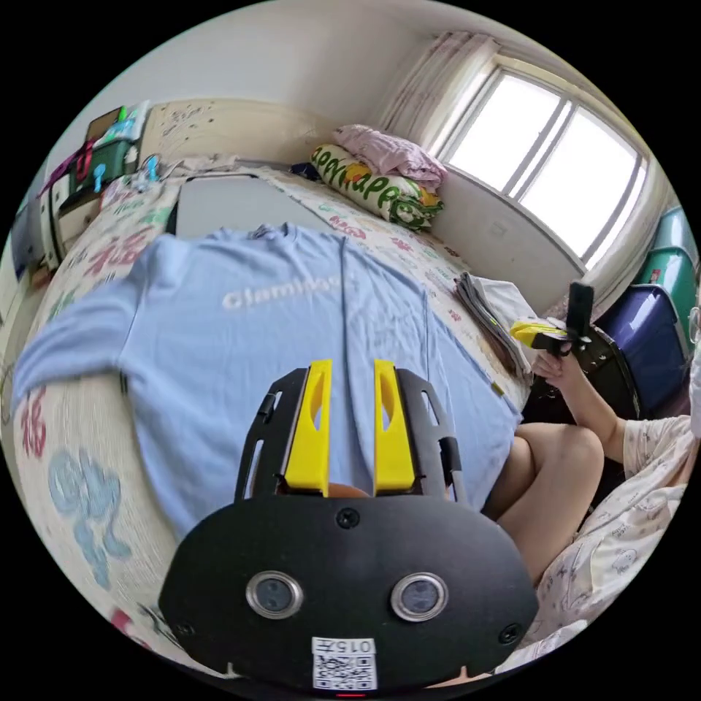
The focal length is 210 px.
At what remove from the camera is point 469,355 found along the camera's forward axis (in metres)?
0.480

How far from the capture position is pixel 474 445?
0.304 metres

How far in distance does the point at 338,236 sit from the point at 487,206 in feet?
4.247

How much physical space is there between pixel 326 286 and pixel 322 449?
1.212 ft

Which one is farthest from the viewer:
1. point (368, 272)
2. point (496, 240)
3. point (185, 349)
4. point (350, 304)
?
point (496, 240)

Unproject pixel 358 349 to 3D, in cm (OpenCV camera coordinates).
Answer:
(0.6, -1.3, 32.7)

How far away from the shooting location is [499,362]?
0.563 metres

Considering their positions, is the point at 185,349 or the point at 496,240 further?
the point at 496,240

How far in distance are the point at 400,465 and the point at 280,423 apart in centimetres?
5.0

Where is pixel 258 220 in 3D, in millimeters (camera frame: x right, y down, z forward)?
(-285, -404, 487)

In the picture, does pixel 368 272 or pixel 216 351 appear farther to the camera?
pixel 368 272

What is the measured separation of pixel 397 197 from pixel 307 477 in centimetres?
139.1

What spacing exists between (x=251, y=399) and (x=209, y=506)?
12.7 cm

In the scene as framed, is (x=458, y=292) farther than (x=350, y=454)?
Yes

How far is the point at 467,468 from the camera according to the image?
272 mm

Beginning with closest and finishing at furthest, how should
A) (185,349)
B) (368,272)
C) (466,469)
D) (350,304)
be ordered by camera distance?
(185,349) → (466,469) → (350,304) → (368,272)

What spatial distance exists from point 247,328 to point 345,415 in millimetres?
184

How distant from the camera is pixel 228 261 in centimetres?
33.3

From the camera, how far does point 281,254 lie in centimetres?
39.2

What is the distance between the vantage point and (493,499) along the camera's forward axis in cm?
34.8

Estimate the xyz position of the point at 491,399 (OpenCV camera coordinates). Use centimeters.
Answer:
(31.0, 9.5, 40.3)

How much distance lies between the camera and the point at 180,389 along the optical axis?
184mm

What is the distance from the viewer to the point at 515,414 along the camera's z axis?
42.8 cm
